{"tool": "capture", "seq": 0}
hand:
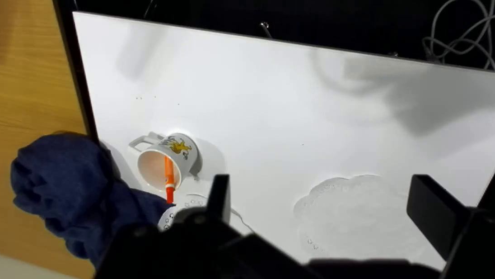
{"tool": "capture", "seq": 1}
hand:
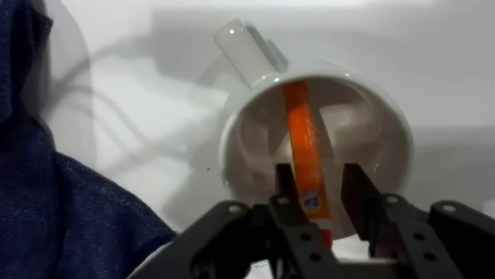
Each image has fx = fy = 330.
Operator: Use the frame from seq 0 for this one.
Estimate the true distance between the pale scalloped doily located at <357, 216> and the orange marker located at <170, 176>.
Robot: roughly 37.1 centimetres
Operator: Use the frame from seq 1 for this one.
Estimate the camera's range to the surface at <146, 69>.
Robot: It's about 25.1 centimetres away.
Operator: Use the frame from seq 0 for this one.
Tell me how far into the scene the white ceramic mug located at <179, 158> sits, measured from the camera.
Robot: Around 62.3 centimetres.
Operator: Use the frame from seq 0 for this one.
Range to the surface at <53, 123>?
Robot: Looks like 77.5 centimetres.
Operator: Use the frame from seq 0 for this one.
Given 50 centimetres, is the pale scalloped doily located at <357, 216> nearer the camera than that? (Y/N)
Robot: N
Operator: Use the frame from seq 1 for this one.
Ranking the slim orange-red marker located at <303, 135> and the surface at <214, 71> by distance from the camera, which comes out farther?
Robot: Looks like the surface at <214, 71>.
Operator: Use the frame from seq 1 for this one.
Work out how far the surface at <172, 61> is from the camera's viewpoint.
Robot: Depth: 24.6 centimetres.
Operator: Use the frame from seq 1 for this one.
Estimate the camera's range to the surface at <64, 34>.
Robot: Maybe 24.9 centimetres.
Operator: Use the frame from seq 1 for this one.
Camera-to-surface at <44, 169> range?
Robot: 27.3 centimetres.
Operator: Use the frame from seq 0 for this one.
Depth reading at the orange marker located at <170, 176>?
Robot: 64.0 centimetres.
